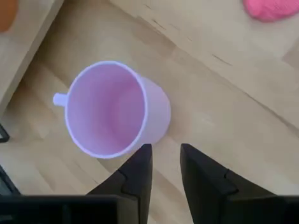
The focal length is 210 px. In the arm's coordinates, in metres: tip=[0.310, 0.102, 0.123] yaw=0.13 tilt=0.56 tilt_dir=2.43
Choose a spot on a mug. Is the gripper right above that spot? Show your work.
Mug: at (116, 109)
Where the gripper would land: (205, 138)
Gap right in the image: about -0.108 m
Gap up in the image: about 0.035 m
Image right, in the arm's axes = (cos(yaw), sin(yaw)) = (cos(0.13), sin(0.13)) = (0.992, 0.130)
Image up, in the arm's axes = (-sin(yaw), cos(yaw)) = (-0.130, 0.992)
Move = gap right * image right + gap up * image up = -0.108 * (0.992, 0.130) + 0.035 * (-0.130, 0.992) = (-0.112, 0.021) m
Goal = tip + move = (0.310, 0.102) + (-0.112, 0.021) = (0.198, 0.123) m
Length of the move = sqrt((-0.112)^2 + 0.021^2) = 0.114 m
Lined up (within 0.02 m)? 0.114 >= 0.02, so no
